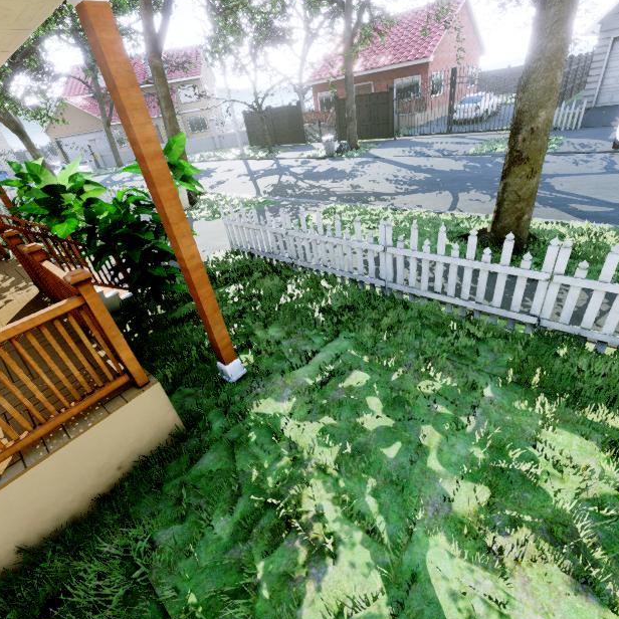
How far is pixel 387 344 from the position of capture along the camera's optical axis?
13.2 feet

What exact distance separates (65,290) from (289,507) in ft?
9.06

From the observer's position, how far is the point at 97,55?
222cm

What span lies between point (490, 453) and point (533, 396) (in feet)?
2.50

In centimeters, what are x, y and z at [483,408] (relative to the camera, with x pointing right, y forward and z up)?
(166, 304, -94)

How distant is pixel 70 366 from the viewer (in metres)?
2.39

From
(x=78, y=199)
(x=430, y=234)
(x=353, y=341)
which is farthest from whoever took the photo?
(x=430, y=234)

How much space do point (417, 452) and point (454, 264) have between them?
2.45 meters

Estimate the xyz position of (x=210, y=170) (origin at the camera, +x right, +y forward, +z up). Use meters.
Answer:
(-6.16, 20.10, 8.69)

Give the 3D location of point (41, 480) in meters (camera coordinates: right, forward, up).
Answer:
(-1.96, 2.37, -1.25)

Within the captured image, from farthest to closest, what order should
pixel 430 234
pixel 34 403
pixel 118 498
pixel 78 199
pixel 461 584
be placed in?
pixel 430 234 → pixel 78 199 → pixel 34 403 → pixel 118 498 → pixel 461 584

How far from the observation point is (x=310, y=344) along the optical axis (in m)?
4.22

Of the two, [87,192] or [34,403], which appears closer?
[34,403]

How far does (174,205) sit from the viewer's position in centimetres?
278

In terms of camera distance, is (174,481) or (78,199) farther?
(78,199)

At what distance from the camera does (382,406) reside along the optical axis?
10.6ft

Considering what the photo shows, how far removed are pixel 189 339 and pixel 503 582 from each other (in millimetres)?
4194

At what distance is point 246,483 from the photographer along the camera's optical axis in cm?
274

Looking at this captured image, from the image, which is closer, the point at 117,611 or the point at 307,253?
the point at 117,611

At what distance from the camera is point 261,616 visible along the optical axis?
201 cm

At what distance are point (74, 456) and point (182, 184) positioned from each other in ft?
13.5

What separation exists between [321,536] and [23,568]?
2.22m

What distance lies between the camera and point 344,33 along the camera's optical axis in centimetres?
1566
